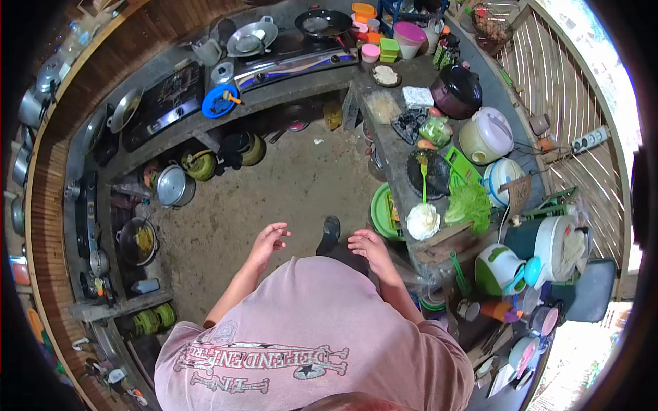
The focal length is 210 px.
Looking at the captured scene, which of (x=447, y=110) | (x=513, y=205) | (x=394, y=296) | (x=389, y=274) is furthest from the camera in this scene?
(x=447, y=110)

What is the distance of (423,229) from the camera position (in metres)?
0.840

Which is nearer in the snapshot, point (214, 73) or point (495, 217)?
point (495, 217)

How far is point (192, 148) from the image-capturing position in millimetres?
1444

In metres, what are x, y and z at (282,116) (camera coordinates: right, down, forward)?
(-0.396, -0.725, 1.746)

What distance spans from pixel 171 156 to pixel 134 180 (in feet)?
2.087

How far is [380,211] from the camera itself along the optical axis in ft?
4.307

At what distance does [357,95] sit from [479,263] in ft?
3.423

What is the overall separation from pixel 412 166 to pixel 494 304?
28.96 inches

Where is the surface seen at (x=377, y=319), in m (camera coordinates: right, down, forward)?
(0.078, 0.187, 0.279)

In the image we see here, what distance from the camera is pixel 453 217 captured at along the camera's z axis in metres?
0.886

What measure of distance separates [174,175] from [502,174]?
238.8 cm

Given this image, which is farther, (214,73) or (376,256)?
(214,73)

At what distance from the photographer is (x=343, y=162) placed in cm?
172.8

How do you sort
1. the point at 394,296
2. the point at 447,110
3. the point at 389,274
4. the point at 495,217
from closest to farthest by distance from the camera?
the point at 394,296 → the point at 389,274 → the point at 495,217 → the point at 447,110

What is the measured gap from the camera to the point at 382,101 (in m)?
1.033

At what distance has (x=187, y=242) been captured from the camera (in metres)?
1.587

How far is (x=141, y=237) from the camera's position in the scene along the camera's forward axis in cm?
152.5

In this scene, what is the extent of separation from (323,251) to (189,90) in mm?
1356

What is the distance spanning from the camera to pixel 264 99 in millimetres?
1067

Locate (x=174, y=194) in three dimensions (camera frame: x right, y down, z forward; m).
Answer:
(-1.343, -0.029, 1.508)

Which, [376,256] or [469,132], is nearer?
[376,256]

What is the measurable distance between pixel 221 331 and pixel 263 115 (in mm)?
1737
